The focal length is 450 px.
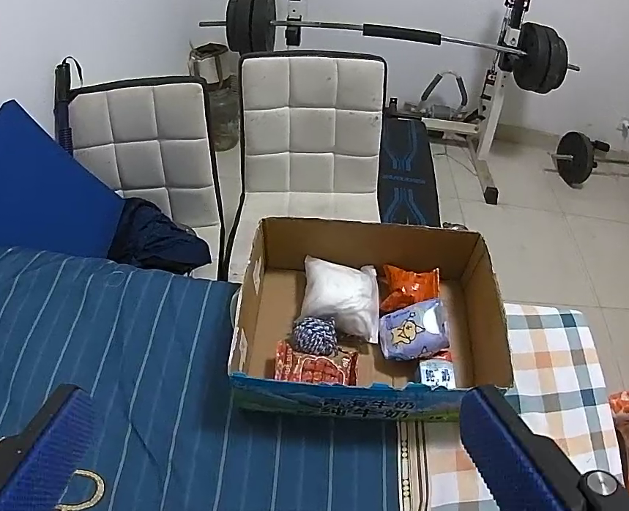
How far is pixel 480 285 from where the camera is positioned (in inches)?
24.21

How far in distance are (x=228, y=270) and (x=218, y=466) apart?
2.176 feet

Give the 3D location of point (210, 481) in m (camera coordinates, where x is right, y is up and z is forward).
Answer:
(-0.119, -0.269, 0.476)

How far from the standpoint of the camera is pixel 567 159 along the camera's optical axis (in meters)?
2.099

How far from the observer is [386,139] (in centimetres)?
192.6

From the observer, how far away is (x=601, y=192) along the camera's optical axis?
2168mm

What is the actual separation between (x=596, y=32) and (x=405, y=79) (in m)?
1.130

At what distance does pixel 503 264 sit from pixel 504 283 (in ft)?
0.344

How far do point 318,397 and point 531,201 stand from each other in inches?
76.24

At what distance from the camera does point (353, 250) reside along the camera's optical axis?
0.665 metres

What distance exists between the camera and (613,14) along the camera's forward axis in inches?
67.73

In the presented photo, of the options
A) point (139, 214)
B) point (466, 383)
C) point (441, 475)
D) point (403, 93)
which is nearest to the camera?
point (441, 475)

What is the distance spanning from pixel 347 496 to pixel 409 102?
2063 mm

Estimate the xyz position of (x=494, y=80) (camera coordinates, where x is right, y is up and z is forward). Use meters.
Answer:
(0.881, 0.832, 1.925)

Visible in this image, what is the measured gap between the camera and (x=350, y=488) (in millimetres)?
484

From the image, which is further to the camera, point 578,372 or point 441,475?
point 578,372

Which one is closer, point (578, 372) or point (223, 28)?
point (578, 372)

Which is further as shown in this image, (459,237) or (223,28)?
(223,28)

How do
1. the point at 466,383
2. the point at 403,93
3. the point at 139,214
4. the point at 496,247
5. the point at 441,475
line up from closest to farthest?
1. the point at 441,475
2. the point at 466,383
3. the point at 139,214
4. the point at 496,247
5. the point at 403,93

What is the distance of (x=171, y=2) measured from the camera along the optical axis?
1.520 meters

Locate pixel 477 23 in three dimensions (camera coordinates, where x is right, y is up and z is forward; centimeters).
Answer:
(82.0, 112.2, 188.4)

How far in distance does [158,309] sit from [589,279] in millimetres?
1803

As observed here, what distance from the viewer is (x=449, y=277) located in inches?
27.15
